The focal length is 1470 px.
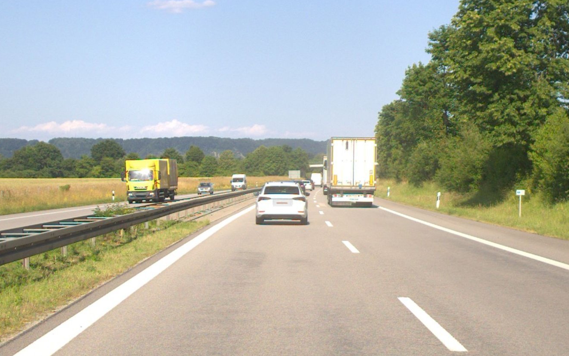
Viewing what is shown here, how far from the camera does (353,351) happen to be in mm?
13023

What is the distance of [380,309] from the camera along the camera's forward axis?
17216 mm

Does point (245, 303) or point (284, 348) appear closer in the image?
point (284, 348)

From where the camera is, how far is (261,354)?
12708 millimetres

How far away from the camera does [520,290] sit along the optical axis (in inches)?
814

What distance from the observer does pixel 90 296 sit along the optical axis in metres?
18.6

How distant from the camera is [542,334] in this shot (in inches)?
578

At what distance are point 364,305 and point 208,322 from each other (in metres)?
2.87

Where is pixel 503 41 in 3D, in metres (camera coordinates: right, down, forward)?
(10.72, -6.67, 72.40)

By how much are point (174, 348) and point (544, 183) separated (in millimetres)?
59198

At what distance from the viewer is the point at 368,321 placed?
15.6 metres

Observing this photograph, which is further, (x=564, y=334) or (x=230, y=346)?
(x=564, y=334)

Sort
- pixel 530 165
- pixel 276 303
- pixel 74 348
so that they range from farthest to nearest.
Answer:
pixel 530 165
pixel 276 303
pixel 74 348

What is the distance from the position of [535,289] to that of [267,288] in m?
3.76

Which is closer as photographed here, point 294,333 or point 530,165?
point 294,333

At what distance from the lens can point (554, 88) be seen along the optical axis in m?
72.4

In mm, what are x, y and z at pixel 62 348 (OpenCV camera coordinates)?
(-1966, 1499, 13005)

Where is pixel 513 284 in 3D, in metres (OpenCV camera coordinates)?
(3.34, 1.54, 21.43)

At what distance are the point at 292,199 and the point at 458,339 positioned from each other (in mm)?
34121

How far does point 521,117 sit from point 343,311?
57.6 meters

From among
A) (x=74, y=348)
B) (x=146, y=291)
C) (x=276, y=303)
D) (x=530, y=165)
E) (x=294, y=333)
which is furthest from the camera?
(x=530, y=165)

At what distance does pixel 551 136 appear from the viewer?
221ft

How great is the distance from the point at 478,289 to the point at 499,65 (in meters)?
54.3
